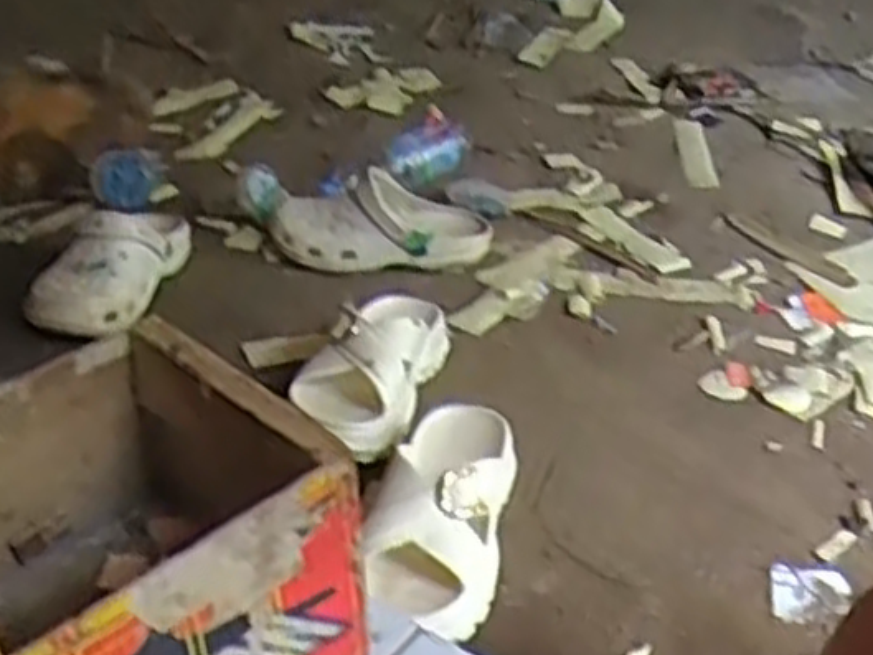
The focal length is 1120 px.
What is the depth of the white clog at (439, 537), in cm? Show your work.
Edges: (468, 404), (429, 631)
Actual span ≈ 17.4 cm
Span in pixels = sqrt((468 - 429)^2 + (631 - 404)^2) = 230 px
Depth = focal length * actual span / span in pixels = 1120 * 17.4 / 230 = 84.7 cm
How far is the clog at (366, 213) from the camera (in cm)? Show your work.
Edges: (267, 229), (488, 222)
Actual span ≈ 25.1 cm
Span in pixels = sqrt((488 - 267)^2 + (229 - 222)^2) = 221 px
Depth = focal length * actual span / span in pixels = 1120 * 25.1 / 221 = 127.2 cm
